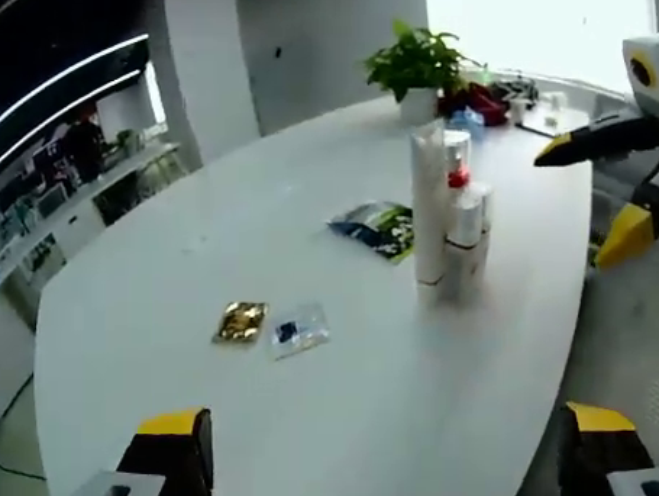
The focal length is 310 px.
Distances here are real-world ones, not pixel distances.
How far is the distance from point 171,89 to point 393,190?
265.5 cm

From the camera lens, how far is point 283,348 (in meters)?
0.310

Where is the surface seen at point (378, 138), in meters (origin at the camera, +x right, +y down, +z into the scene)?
(0.138, -0.329, 0.871)

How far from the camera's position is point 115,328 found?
1.323 feet

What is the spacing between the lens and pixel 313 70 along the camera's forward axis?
106.96 inches

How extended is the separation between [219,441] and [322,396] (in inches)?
4.37

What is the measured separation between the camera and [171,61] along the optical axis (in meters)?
2.023

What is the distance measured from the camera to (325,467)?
0.650 ft

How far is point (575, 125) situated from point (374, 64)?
835mm

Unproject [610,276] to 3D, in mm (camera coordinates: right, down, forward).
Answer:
(334, 24, 253)

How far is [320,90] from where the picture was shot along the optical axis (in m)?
2.823

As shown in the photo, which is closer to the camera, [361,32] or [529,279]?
[529,279]

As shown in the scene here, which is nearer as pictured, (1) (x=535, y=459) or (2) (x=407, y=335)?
(1) (x=535, y=459)

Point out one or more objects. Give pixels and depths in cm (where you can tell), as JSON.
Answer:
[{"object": "green sachet", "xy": [375, 229], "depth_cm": 44.9}, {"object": "gold packet", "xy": [239, 319], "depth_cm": 35.9}, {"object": "small clear packet", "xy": [297, 335]}, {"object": "white oval table", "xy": [317, 403], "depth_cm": 24.9}, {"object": "potted plant", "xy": [416, 67], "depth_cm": 82.7}]

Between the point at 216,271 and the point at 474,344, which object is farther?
the point at 216,271

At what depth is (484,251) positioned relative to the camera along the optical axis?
0.284m

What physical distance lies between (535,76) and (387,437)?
7.821 ft

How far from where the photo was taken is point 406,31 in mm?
874
